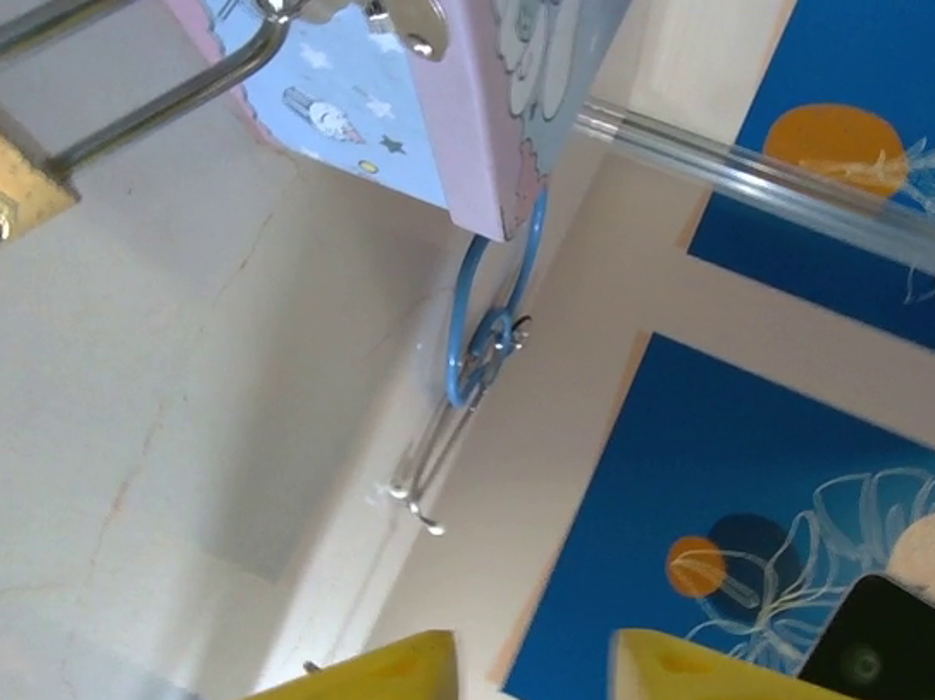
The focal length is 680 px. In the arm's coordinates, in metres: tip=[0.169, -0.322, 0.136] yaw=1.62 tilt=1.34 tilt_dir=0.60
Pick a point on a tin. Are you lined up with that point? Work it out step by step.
Tin: pixel (402, 104)
Where the gripper would land if lowered vertically: left of the image
Gap right in the image ≈ 0.083 m
Gap up in the image ≈ -0.028 m
Image right, in the arm's axes = (cos(yaw), sin(yaw)) = (cos(1.62), sin(1.62)) = (-0.049, 0.999)
Image up, in the arm's axes = (-sin(yaw), cos(yaw)) = (-0.999, -0.049)
Move = gap right · image right + gap up · image up = 0.083 · (-0.049, 0.999) + (-0.028) · (-0.999, -0.049) = (0.024, 0.084) m
Target = tip + move = (0.169, -0.322) + (0.024, 0.084) = (0.193, -0.238) m
Length of the move = √(0.024² + 0.084²) = 0.087 m
Lined up (within 0.02 m)? 0.087 ≥ 0.02, so no
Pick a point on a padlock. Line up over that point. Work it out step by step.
Padlock: pixel (4, 193)
Where the gripper would land if lowered vertically: left of the image
Gap right in the image ≈ 0.031 m
Gap up in the image ≈ 0.002 m
Image right, in the arm's axes = (cos(yaw), sin(yaw)) = (cos(1.62), sin(1.62)) = (-0.049, 0.999)
Image up, in the arm's axes = (-sin(yaw), cos(yaw)) = (-0.999, -0.049)
Move = gap right · image right + gap up · image up = 0.031 · (-0.049, 0.999) + 0.002 · (-0.999, -0.049) = (-0.004, 0.031) m
Target = tip + move = (0.169, -0.322) + (-0.004, 0.031) = (0.165, -0.291) m
Length of the move = √((-0.004)² + 0.031²) = 0.031 m
Lined up to begin with (within 0.02 m)? 0.031 ≥ 0.02, so no
